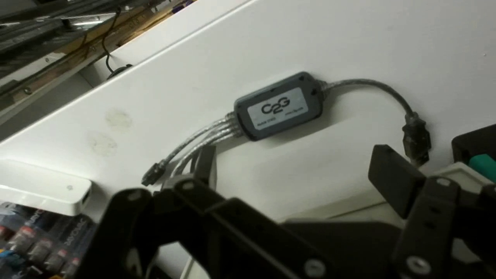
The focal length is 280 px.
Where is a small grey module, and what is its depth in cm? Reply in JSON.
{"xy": [285, 105], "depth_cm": 18.6}
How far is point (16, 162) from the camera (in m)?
0.235
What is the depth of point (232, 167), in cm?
23.4
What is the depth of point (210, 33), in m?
0.175
